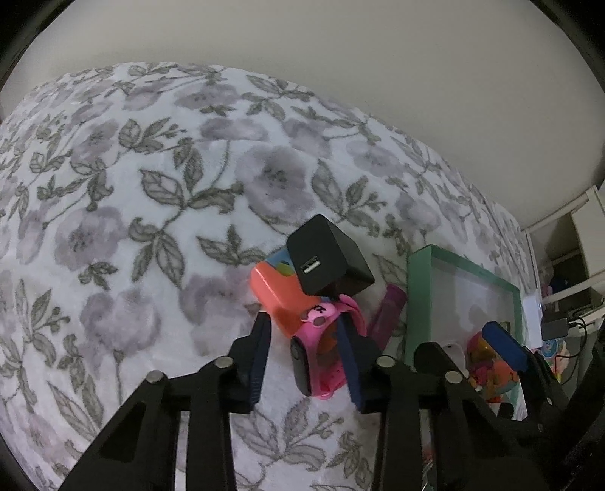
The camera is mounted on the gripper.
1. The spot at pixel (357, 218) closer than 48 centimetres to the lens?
yes
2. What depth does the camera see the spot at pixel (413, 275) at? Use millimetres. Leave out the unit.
190
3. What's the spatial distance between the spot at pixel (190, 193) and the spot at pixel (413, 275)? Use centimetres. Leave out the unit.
20.0
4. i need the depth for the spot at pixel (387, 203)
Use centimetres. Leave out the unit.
21.9
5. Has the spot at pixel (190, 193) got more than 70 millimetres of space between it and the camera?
yes
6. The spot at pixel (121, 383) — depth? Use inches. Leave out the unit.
4.0
